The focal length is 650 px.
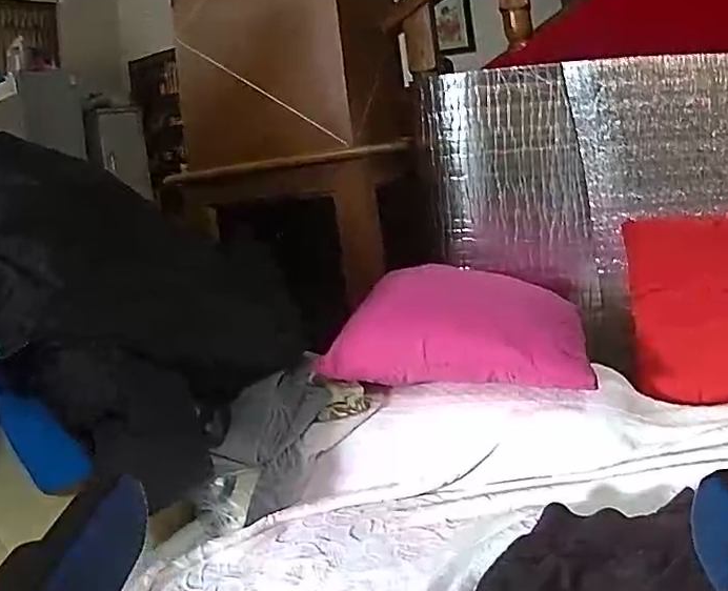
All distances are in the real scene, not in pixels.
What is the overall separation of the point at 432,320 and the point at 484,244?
0.442 metres

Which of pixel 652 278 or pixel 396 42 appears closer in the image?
pixel 652 278

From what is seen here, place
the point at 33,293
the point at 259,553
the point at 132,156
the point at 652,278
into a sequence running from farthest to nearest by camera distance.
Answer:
the point at 132,156 > the point at 652,278 > the point at 259,553 > the point at 33,293

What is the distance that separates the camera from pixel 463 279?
1.034 meters

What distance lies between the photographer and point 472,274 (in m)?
1.076

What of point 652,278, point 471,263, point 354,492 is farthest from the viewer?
point 471,263

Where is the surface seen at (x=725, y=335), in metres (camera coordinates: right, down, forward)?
(0.610, 0.071, 0.971)

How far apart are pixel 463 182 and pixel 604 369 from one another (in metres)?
0.504

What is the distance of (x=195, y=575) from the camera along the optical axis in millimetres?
699

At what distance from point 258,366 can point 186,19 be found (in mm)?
757

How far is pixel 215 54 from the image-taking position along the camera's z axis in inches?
46.94

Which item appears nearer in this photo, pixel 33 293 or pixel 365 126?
pixel 33 293

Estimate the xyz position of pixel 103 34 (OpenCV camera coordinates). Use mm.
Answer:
(-2242, -2188, 4843)

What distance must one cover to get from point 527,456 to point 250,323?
423mm

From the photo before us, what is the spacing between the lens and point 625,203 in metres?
1.177

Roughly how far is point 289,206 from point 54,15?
453.4 centimetres

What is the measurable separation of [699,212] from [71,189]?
3.558 ft

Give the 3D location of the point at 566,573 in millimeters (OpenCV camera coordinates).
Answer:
(180, 255, 528)

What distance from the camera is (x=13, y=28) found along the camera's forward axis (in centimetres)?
406.2

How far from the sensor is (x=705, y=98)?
3.465ft

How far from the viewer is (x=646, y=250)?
3.710 ft

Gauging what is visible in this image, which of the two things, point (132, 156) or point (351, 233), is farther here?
point (132, 156)

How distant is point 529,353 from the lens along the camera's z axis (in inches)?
33.27
